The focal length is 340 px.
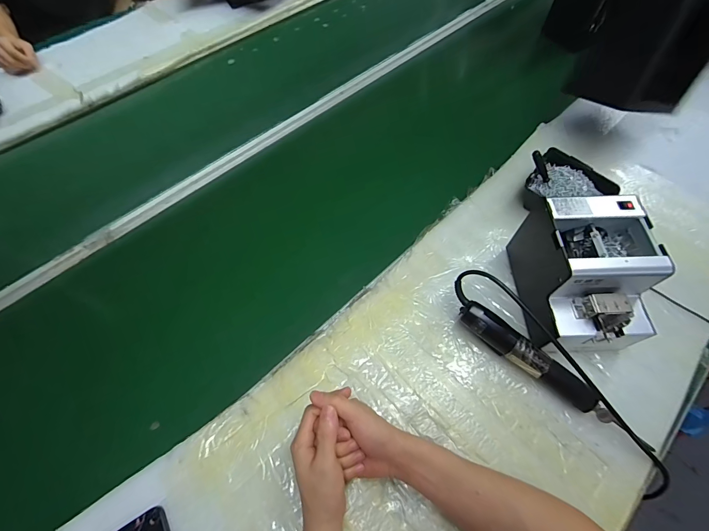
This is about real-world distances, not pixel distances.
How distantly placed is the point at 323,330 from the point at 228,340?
1.108ft

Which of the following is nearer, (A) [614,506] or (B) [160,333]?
(A) [614,506]

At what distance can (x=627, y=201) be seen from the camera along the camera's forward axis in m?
0.466

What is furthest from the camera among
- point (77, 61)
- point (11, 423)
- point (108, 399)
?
point (77, 61)

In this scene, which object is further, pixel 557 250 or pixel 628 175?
pixel 628 175

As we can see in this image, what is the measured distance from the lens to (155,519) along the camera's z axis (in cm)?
40.4

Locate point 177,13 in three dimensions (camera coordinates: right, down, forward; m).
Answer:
(-0.576, -0.822, 1.118)

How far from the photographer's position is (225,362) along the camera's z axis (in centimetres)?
75.8

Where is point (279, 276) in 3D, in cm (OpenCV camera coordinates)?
(-17.9, 2.6, 81.8)

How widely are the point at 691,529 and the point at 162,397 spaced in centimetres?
153.4

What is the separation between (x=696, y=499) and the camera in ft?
3.409

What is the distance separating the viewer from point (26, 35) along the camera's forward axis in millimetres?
1229

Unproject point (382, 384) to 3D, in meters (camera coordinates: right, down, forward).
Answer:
(0.039, 0.169, 0.489)

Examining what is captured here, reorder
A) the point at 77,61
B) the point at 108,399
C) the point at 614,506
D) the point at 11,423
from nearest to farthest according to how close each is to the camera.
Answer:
the point at 614,506, the point at 11,423, the point at 108,399, the point at 77,61

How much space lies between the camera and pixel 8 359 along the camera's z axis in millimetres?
526

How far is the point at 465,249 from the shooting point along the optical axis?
599 millimetres

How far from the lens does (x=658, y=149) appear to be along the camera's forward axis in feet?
2.462

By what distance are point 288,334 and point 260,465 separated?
392 millimetres

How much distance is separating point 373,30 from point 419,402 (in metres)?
1.090

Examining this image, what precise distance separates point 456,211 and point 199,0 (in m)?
1.181

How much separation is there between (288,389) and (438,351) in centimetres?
22.5

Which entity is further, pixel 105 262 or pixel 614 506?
pixel 105 262

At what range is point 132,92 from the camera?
89.0 centimetres
